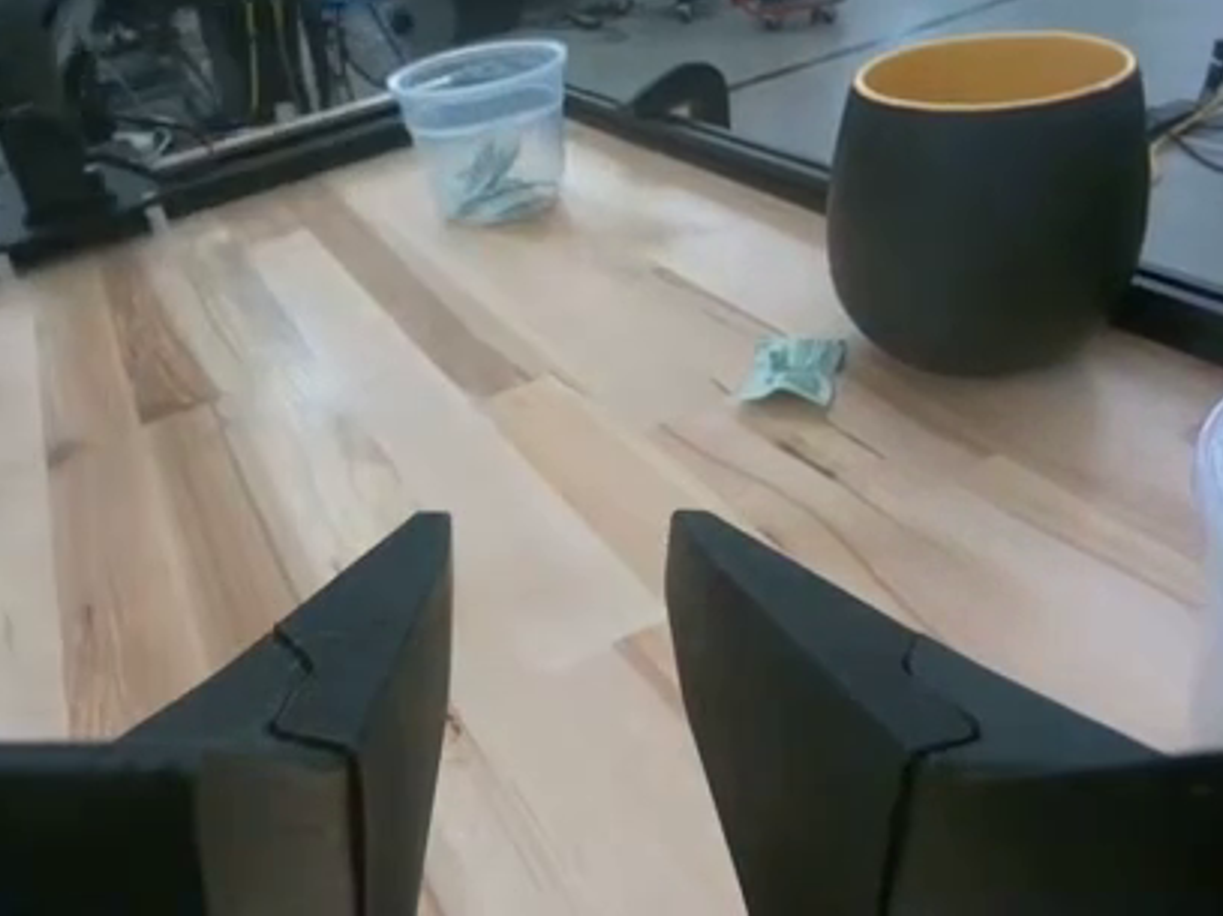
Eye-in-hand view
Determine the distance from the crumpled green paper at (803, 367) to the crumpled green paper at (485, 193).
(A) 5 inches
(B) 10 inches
B
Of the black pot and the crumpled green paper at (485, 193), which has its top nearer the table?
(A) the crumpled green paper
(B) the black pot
A
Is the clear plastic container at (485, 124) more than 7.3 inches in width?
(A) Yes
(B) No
B
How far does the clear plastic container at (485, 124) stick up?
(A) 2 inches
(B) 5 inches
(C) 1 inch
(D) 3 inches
D
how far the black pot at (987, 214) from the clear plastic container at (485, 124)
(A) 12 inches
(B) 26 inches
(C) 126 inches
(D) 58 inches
A
